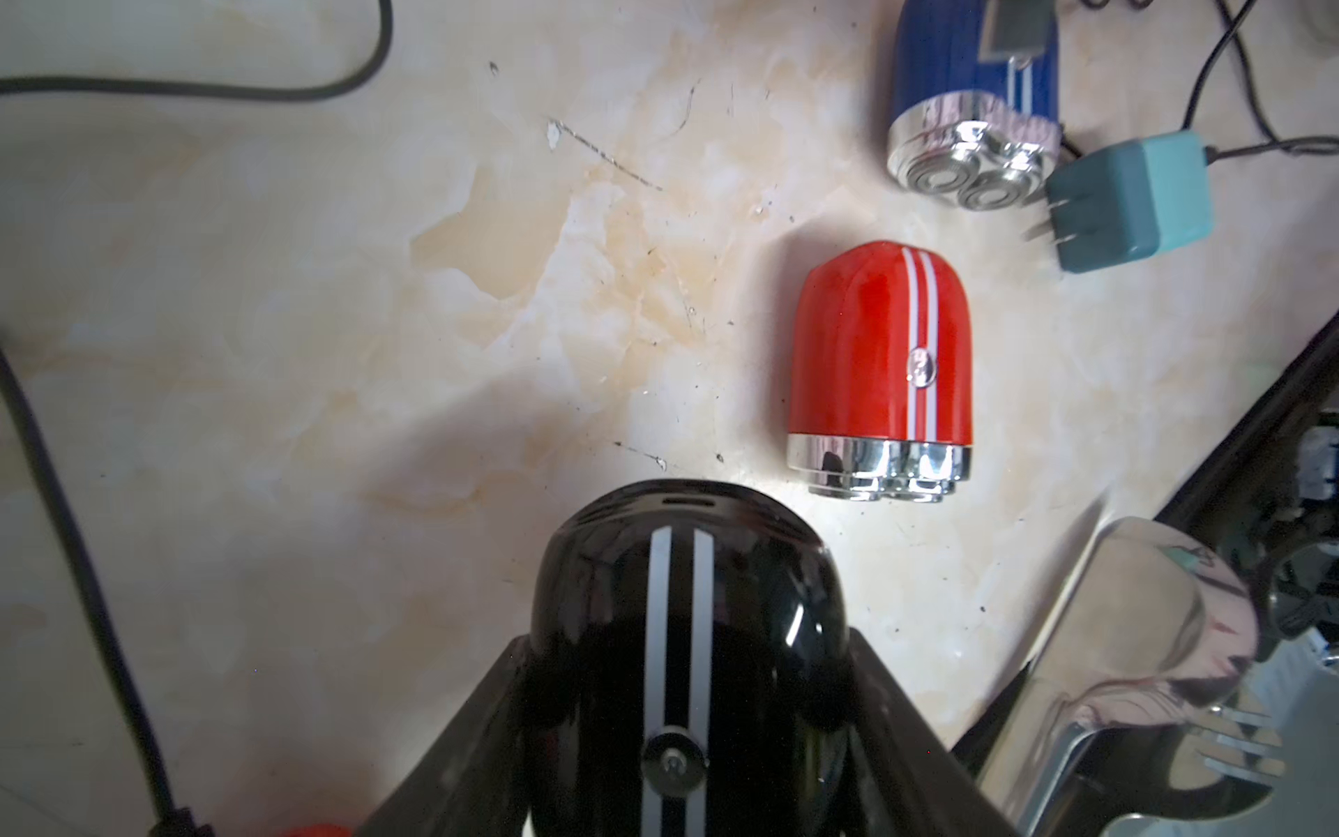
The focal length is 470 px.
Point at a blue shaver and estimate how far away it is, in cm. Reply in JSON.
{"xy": [973, 132], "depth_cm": 14.0}
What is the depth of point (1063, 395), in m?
0.196
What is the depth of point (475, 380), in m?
0.122
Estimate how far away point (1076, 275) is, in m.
0.199
